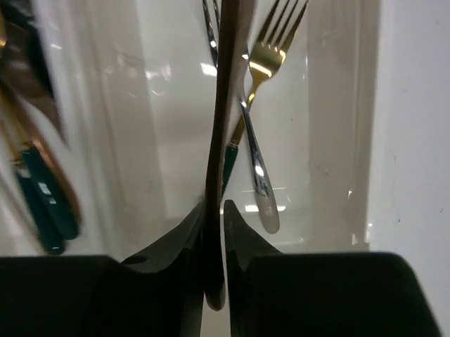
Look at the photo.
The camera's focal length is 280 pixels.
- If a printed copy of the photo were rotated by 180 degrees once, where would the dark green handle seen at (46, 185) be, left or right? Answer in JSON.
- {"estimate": "right"}
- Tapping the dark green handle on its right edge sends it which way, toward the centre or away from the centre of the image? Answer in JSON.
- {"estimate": "away from the centre"}
